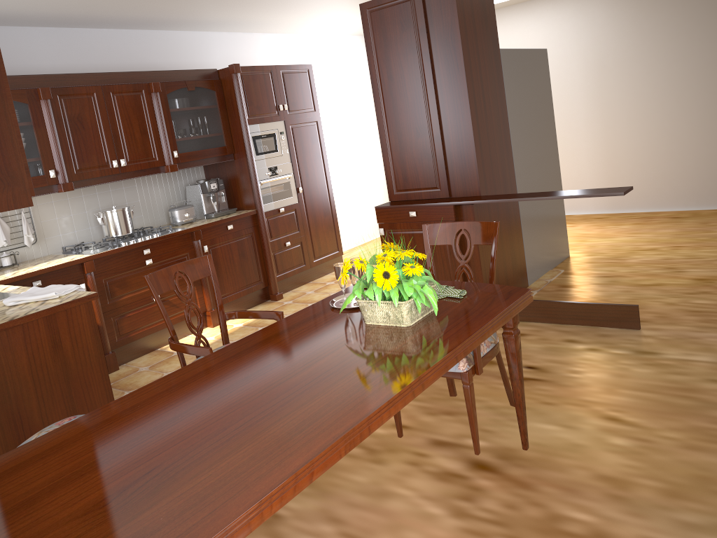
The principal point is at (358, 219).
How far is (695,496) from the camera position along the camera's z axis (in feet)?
6.76

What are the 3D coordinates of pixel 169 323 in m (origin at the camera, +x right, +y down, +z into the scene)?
(-0.73, 0.40, 2.40)

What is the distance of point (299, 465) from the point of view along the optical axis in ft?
3.88

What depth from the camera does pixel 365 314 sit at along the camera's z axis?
78.2 inches

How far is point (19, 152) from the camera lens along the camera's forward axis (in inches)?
104

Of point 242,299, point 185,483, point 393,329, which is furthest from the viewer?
point 242,299

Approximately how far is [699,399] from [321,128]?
4174 mm

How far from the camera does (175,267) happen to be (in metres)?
2.52

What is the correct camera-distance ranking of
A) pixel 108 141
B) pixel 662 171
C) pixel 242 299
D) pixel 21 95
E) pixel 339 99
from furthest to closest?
pixel 339 99
pixel 662 171
pixel 242 299
pixel 108 141
pixel 21 95

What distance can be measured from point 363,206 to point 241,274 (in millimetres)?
2569

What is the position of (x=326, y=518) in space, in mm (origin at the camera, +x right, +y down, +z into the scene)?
(-117, 1092, 2264)

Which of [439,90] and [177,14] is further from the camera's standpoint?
[177,14]

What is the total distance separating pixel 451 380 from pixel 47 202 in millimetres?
3381

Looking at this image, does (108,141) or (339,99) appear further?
(339,99)

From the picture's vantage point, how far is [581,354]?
332cm

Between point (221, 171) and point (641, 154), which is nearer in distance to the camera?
point (221, 171)

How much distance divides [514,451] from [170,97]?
367cm

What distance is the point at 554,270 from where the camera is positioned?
4.96 meters

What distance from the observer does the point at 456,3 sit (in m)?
3.90

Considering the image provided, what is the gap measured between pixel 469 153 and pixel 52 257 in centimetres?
296

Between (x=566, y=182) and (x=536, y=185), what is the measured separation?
8.25 feet

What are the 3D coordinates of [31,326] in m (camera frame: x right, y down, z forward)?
(-1.39, 0.46, 2.63)

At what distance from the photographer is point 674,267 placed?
454 centimetres
